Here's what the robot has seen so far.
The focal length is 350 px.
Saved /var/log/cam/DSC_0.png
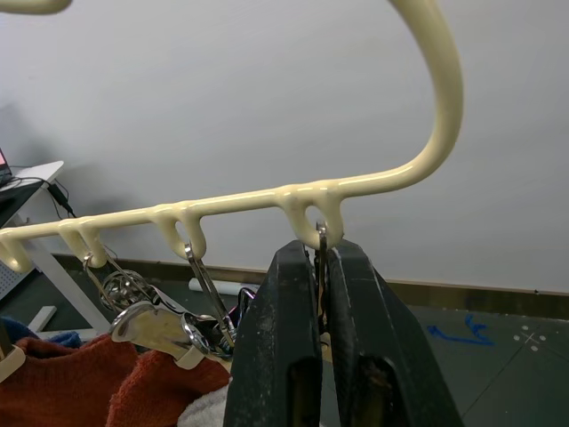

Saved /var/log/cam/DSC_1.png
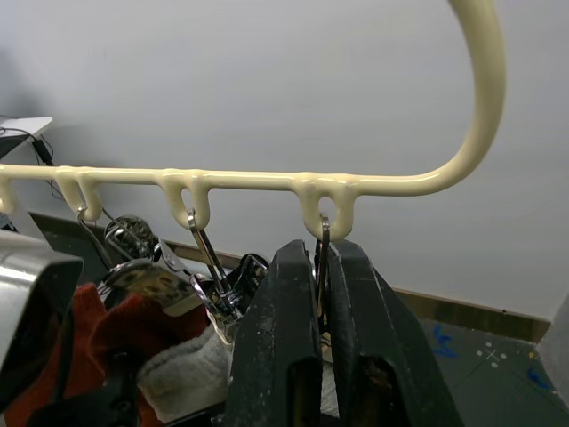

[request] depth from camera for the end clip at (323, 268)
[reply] 89 millimetres
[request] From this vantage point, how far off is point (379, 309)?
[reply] 68 millimetres
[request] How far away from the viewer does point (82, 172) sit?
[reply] 107 millimetres
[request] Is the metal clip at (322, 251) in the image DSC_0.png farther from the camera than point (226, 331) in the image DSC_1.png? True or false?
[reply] False
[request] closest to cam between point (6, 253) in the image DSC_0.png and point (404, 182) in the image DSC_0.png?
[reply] Point (404, 182) in the image DSC_0.png
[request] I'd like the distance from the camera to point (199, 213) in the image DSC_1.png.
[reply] 107 millimetres
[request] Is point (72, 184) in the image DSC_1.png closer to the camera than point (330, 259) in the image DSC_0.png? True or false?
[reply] False
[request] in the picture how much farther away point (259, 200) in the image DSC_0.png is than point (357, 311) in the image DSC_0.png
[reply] 27 millimetres
